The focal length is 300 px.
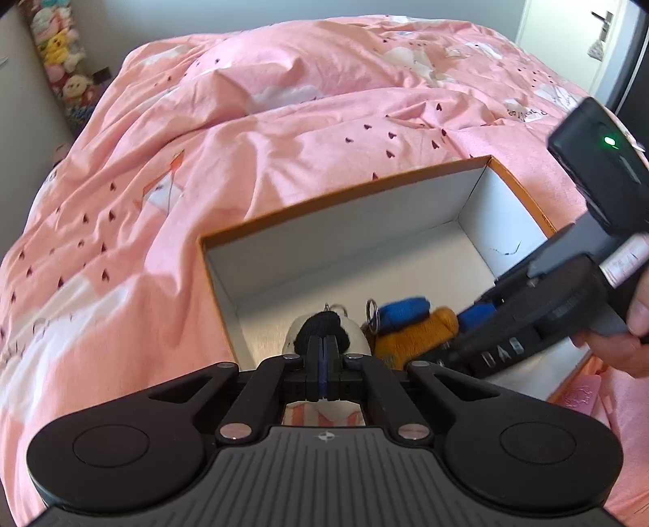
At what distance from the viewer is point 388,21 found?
750mm

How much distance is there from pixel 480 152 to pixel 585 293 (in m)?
0.335

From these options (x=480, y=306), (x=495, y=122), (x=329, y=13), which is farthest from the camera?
(x=329, y=13)

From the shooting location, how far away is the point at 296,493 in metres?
0.044

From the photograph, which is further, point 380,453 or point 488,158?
point 488,158

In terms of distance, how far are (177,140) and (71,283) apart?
26.4cm

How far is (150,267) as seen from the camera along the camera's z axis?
0.284m

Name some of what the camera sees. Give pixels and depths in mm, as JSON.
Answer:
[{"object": "pink bedspread", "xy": [243, 141], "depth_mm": 378}]

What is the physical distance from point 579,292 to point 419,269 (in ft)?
0.747

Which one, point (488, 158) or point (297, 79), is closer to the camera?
point (488, 158)

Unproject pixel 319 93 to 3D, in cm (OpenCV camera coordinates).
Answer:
(-1.1, -31.1, 46.1)

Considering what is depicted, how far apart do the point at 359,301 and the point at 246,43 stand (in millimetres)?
508

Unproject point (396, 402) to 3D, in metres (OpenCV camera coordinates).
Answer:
(0.018, 0.033, 0.071)

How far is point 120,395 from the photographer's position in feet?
0.554

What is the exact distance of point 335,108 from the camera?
44.2 centimetres

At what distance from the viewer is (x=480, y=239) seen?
0.325 meters

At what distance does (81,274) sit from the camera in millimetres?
255

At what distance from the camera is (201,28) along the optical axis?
1095 mm
